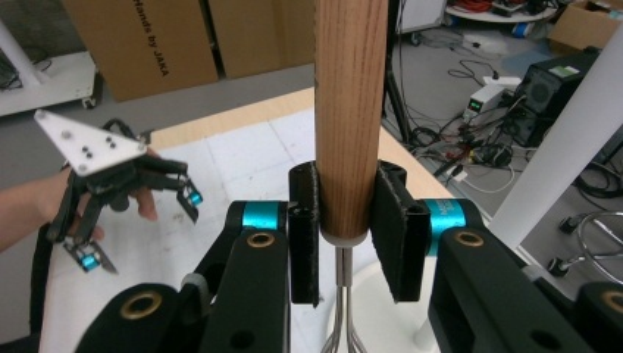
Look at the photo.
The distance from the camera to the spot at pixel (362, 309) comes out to 0.37 m.
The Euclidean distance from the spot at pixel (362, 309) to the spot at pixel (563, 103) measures 1.49 m.
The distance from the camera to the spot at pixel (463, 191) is 1.35 m.
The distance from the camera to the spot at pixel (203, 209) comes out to 0.50 m.
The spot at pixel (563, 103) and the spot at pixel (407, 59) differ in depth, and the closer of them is the spot at pixel (563, 103).
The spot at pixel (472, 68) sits 2.07 m from the camera.
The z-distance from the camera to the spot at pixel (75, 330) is 0.37 m.
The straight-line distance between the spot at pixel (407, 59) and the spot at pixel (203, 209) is 2.08 m.
